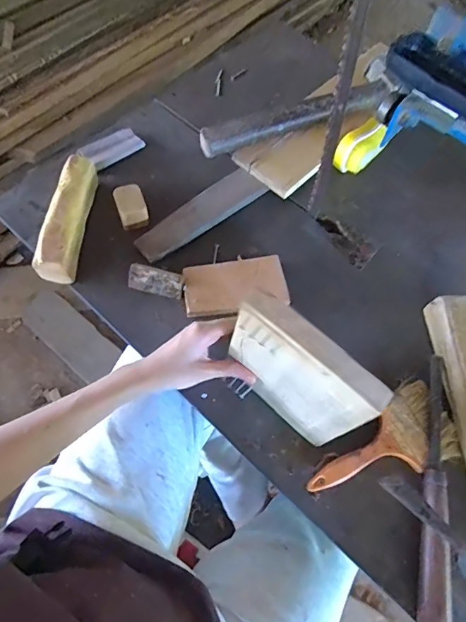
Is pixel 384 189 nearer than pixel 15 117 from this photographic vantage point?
Yes

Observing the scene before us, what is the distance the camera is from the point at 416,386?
524 mm

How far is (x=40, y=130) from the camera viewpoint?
132.6 cm

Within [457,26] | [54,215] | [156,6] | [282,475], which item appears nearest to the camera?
[457,26]

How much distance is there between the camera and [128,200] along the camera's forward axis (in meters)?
0.585

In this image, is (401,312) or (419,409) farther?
(401,312)

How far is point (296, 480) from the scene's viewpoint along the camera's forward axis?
18.98 inches

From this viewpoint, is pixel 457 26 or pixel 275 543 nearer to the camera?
pixel 457 26

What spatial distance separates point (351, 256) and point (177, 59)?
1304 millimetres

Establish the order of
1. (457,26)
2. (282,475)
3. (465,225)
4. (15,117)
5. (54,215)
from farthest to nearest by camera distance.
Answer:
(15,117) > (465,225) > (54,215) > (282,475) > (457,26)

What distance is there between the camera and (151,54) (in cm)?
150.7

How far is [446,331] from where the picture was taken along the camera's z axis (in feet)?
1.724

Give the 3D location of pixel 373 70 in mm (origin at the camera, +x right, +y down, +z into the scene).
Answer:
(229, -391, 698)

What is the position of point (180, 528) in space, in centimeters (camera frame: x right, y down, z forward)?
(-6.3, 26.1, 51.6)

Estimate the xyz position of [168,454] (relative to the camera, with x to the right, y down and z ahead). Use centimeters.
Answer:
(-7.8, 17.3, 51.6)

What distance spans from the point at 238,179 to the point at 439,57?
0.304 metres

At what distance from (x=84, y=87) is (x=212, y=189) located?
1052 millimetres

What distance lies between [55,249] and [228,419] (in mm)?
293

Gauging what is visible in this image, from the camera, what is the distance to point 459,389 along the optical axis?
501 mm

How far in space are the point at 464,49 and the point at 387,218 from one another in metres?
0.277

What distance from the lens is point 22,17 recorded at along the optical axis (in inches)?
50.64

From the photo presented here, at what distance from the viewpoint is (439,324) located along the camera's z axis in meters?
0.537

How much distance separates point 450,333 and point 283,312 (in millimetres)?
267
